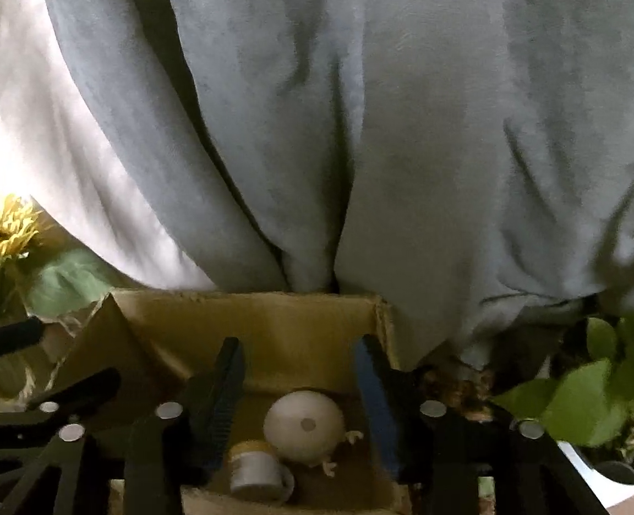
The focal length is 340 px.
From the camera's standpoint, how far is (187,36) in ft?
0.500

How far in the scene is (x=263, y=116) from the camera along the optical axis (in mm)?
184

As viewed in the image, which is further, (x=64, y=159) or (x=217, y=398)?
(x=64, y=159)

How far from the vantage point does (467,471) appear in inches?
2.21

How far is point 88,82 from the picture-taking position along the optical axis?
0.516 ft

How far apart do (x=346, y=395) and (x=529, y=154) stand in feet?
0.876

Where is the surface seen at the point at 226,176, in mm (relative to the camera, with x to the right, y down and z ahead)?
(-62, -56, 224)

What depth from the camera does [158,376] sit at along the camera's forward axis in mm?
312

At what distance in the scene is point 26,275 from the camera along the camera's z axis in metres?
0.235

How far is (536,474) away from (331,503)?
24.0 cm

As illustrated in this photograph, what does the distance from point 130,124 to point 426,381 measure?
33.9 centimetres

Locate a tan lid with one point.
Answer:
(251, 448)

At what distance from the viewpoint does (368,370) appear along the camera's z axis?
10.4cm

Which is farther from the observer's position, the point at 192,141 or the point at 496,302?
the point at 496,302

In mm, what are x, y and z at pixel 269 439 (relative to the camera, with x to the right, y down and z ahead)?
(-38, 154, 256)

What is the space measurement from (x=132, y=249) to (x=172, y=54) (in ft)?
0.694

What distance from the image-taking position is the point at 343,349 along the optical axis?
0.267m

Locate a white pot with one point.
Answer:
[604,484]

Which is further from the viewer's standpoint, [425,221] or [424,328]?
[424,328]
